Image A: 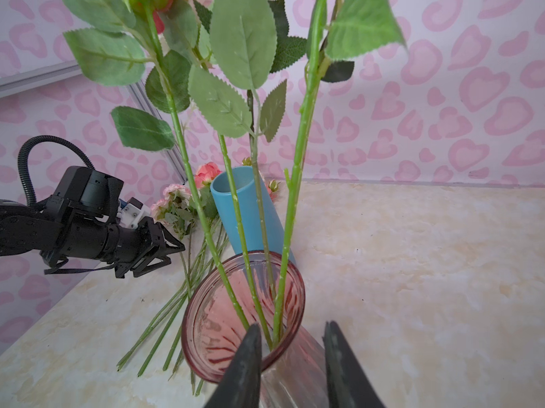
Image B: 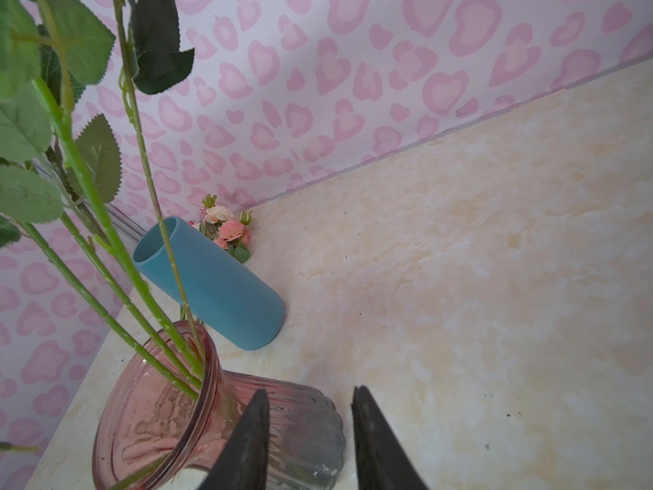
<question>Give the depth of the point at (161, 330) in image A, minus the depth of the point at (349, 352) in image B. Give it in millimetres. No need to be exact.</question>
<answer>82mm</answer>
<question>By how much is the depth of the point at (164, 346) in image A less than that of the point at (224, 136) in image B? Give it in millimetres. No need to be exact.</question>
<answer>176mm</answer>
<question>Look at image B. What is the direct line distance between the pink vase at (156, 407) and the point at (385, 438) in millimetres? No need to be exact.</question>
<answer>199mm</answer>
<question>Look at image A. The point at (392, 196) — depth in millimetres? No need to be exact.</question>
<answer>521mm</answer>
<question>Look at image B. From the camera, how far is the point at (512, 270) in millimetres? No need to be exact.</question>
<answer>332mm</answer>
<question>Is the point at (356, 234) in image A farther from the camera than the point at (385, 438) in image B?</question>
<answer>yes</answer>
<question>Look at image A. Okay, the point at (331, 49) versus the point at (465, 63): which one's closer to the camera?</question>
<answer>the point at (331, 49)</answer>
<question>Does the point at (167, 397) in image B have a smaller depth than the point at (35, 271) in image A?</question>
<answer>yes</answer>
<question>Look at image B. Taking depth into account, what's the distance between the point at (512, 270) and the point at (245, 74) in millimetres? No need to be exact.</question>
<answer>512mm</answer>
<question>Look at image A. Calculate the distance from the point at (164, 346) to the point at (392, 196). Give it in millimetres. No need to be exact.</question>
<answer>543mm</answer>
